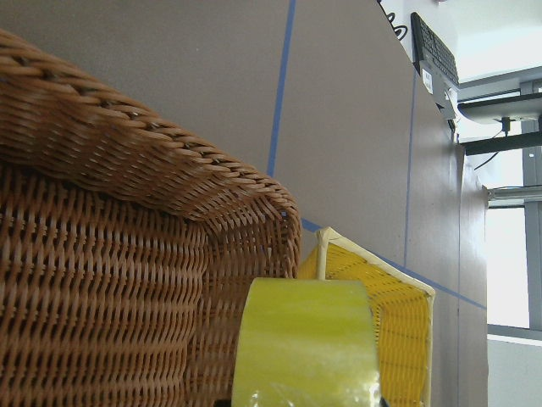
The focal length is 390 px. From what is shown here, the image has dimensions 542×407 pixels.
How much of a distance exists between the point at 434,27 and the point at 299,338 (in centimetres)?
143.2

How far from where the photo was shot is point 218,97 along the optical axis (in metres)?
0.332

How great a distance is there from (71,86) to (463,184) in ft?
3.581

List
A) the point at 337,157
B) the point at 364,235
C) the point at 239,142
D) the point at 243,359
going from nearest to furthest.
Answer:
1. the point at 243,359
2. the point at 239,142
3. the point at 337,157
4. the point at 364,235

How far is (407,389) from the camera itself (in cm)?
51.1

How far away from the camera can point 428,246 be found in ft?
2.578

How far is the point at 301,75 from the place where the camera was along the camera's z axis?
1.435ft

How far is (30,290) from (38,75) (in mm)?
108

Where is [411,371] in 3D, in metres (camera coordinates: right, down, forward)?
(0.184, 0.219, 0.516)

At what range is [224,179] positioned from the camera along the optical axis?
0.794 feet

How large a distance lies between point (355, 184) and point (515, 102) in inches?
22.97

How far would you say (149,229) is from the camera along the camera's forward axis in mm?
256

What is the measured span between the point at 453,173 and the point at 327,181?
64.9cm

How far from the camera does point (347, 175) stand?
0.516 meters

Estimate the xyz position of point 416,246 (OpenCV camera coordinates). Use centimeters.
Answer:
(26.9, 7.6, 72.8)

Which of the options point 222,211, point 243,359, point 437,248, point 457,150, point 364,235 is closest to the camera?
point 243,359

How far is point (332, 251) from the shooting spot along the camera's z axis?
0.366m

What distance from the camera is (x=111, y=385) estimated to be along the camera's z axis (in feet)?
0.760

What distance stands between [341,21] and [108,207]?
423mm

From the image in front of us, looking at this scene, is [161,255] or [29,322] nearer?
[29,322]

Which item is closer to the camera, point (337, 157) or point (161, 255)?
point (161, 255)

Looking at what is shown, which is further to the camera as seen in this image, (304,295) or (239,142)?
(239,142)

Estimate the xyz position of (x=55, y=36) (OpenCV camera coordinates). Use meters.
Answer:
(-0.125, -0.097, 0.227)
